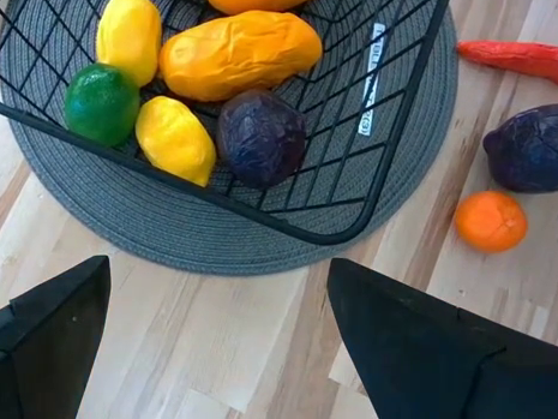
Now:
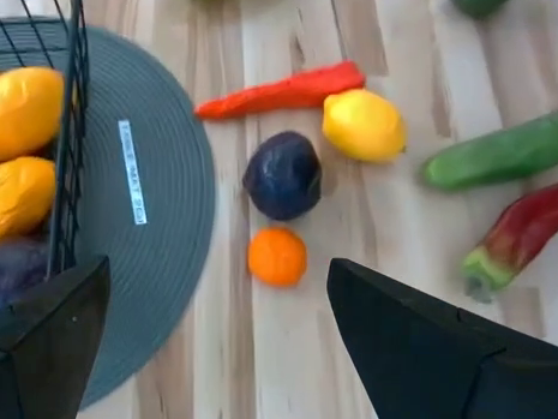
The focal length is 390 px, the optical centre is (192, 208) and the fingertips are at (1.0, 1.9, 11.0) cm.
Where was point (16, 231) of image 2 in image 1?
[260, 84]
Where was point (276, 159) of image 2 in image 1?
out of view
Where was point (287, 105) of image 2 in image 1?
[555, 77]
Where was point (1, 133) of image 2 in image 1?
out of view
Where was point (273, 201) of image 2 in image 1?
[521, 168]
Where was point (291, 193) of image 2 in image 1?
[553, 169]
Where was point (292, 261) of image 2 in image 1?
[514, 233]
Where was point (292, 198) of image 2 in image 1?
[549, 174]
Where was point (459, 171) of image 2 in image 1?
out of view
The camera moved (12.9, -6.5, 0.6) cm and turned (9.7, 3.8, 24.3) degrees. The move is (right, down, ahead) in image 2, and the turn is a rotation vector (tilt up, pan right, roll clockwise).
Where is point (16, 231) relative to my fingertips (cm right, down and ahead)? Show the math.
In image 1: (260, 84)
Lens distortion: small
Without the rotation = (260, 84) rotated by (-9.7, -3.8, -24.3) degrees = (191, 142)
Shift in x = 191 − 16 = 175 px
Pixels from centre = 191 − 192 = -1 px
Depth = (focal length × move right − pixels from centre × move ahead) / shift = (390 × 12.9 − (-1) × 0.6) / 175 = (5031 − (-0.6)) / 175 = 5031.6 / 175 = 28.8 cm
Right of the camera = (x − centre x) × depth / focal length = (16 − 192) × 28.8 / 390 = -13.0 cm
Down from the camera = (y − centre y) × depth / focal length = (231 − 208) × 28.8 / 390 = 1.7 cm
Offset = (right, down, depth) − fingertips = (-13.0, 1.7, 28.8) − (1.0, 1.9, 11.0) = (-14.0, -0.2, 17.8) cm
If I closed now, would that point be between the fingertips? no
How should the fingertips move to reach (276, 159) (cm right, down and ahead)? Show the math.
In image 1: out of view, so can't triangulate
Depth ≈ 27.2 cm
Right of the camera = (x − centre x) × depth / focal length = (276 − 192) × 27.2 / 390 = 5.9 cm
Down from the camera = (y − centre y) × depth / focal length = (159 − 208) × 27.2 / 390 = -3.4 cm
Offset = (right, down, depth) − fingertips = (5.9, -3.4, 27.2) − (1.0, 1.9, 11.0) = (4.9, -5.3, 16.2) cm
If I closed now, would that point be between the fingertips? no
